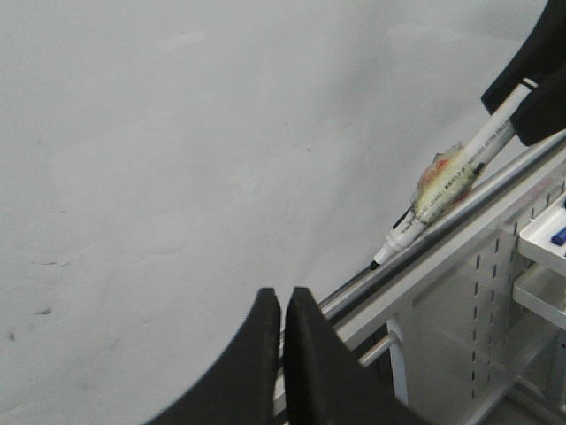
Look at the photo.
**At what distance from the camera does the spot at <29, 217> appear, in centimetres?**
20.0 cm from the camera.

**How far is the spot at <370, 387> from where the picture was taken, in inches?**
Maybe 2.8 in.

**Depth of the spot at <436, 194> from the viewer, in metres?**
Roughly 0.234 m from the viewpoint.

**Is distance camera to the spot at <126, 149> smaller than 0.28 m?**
yes

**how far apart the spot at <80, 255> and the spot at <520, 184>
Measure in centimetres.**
Roughly 48.2 cm.

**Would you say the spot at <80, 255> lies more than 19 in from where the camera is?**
no

